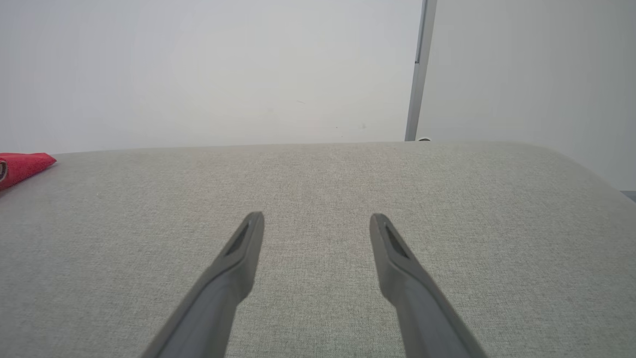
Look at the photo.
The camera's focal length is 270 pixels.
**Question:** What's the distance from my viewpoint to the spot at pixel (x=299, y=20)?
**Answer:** 21.1 in

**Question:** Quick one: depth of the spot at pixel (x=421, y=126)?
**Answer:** 25.8 in

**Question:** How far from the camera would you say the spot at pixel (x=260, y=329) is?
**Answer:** 7.4 in

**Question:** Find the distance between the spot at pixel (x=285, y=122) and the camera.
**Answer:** 25.7 in

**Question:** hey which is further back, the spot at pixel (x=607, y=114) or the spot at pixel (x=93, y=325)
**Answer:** the spot at pixel (x=607, y=114)

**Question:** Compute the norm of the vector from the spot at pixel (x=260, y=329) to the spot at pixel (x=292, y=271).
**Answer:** 1.9 in

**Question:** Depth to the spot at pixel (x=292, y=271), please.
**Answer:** 8.8 in

